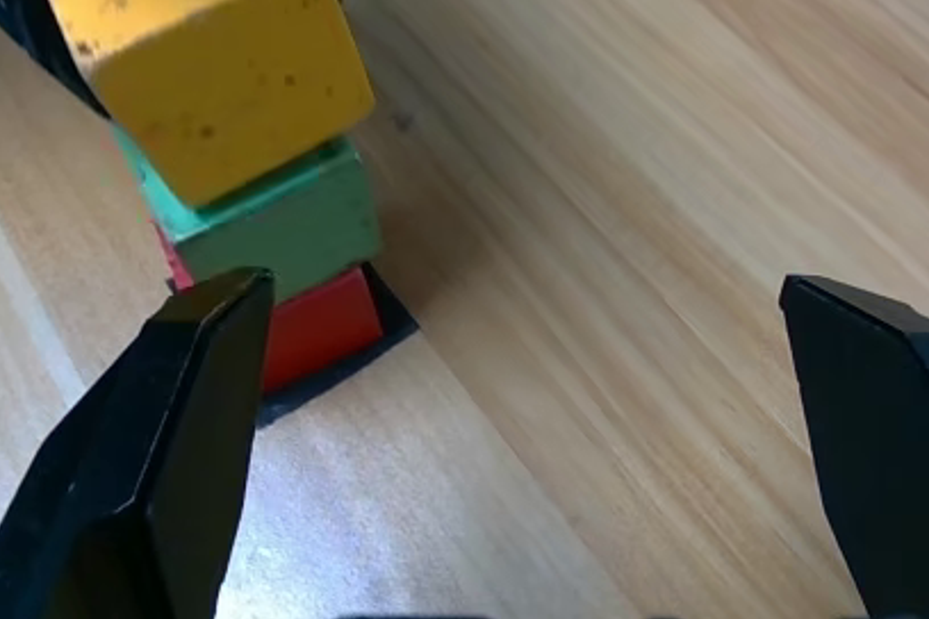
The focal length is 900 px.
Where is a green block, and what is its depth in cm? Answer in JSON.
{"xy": [299, 224], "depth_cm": 18.4}
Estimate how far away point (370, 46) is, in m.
0.292
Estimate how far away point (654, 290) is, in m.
0.245
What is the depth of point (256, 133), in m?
0.158
